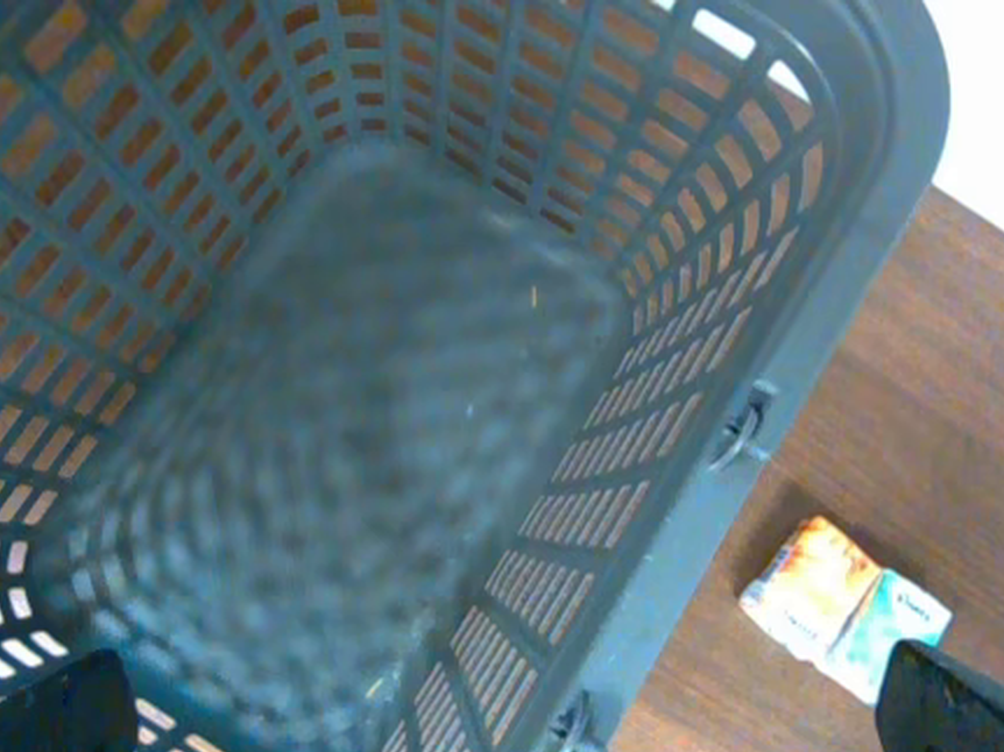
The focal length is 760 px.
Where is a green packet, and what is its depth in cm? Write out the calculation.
Pixel: (900, 615)
Endpoints: (851, 690), (923, 590)
Apparent size = √((923 - 851)² + (690 - 590)²) = 123 px
Real size ≈ 7.8 cm
Depth = focal length × real size / apparent size = 760 × 7.8 / 123 = 48.2 cm
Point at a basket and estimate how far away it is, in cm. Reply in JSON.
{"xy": [310, 306], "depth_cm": 48.0}
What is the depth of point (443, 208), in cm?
49.8
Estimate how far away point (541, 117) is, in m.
0.400
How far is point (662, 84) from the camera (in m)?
0.328
